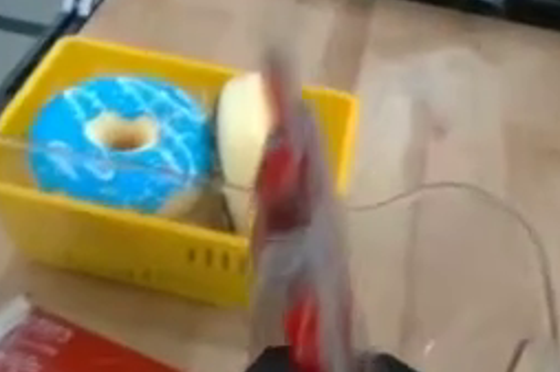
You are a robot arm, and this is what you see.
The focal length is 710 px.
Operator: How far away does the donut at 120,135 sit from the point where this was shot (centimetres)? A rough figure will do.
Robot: The depth is 30 cm.
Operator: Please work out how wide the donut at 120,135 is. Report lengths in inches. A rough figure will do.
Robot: It's about 3 in across.
